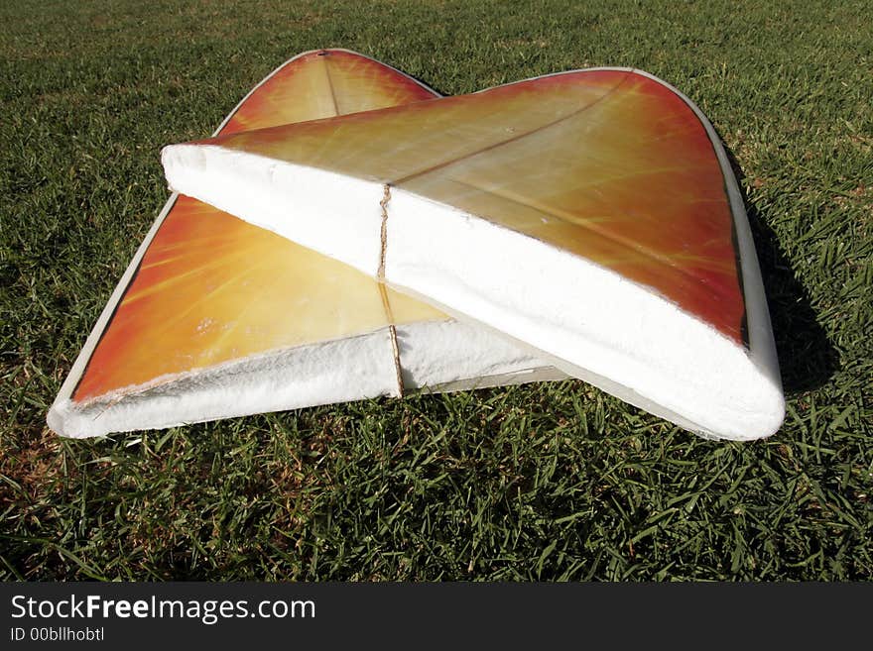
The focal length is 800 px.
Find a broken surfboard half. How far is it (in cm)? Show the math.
Pixel: (535, 227)
Endpoints: (168, 148), (768, 316)
Apparent span = √((768 - 168)² + (316 - 148)²) = 623 px
Physical span ≈ 48.0 cm
Distance = focal length · physical span / apparent span = 800 · 48.0 / 623 = 61.6 cm
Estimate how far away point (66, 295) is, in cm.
83.3
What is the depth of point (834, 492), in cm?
60.5
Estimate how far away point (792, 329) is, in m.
0.75
